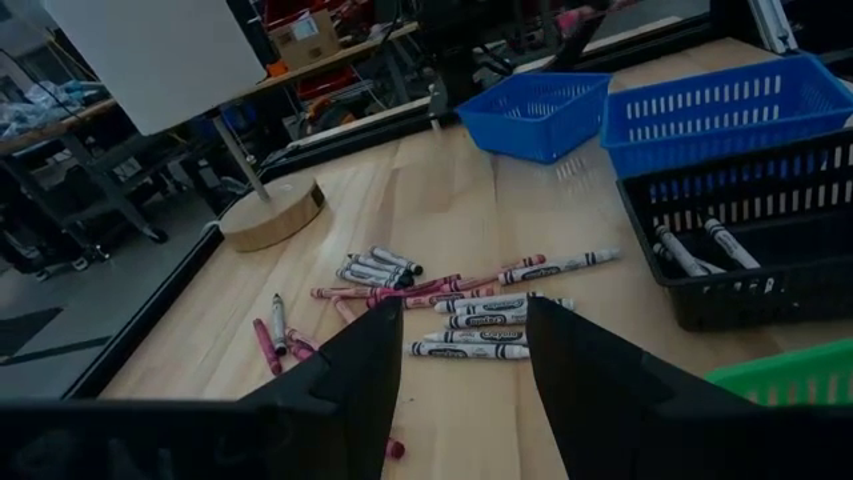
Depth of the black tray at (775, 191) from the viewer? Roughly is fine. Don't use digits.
eleven inches

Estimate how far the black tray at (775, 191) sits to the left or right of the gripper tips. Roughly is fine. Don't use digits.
eight inches to the right

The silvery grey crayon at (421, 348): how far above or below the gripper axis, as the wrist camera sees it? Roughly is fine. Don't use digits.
five inches down

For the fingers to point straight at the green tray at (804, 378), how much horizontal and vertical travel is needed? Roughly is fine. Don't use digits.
five inches to the right, two inches down

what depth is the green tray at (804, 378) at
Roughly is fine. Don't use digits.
six inches

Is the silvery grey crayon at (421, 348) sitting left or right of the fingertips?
left

